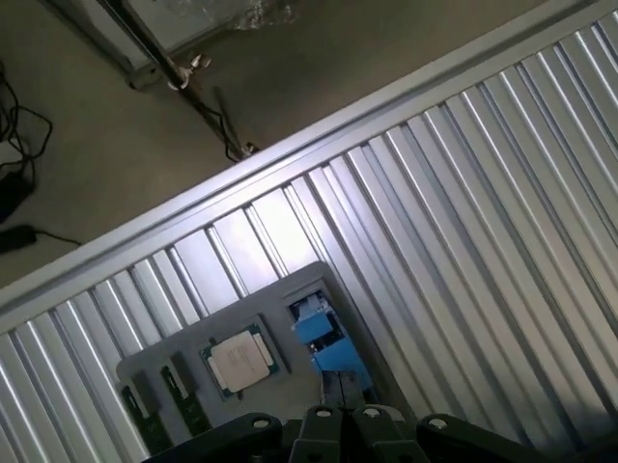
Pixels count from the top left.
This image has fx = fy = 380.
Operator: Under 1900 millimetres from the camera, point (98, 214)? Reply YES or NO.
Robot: YES
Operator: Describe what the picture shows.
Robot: A dark gripper reaches over a grey tray holding a processor chip, green circuit boards and a blue part, all on a ridged silvery metal surface, with a floor and black cables beyond it.
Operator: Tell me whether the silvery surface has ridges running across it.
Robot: Yes, the silvery surface is covered in parallel ridges.
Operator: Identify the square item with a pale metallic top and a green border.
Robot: It looks like a computer processor chip.
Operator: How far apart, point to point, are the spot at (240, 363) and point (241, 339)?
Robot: 19 millimetres
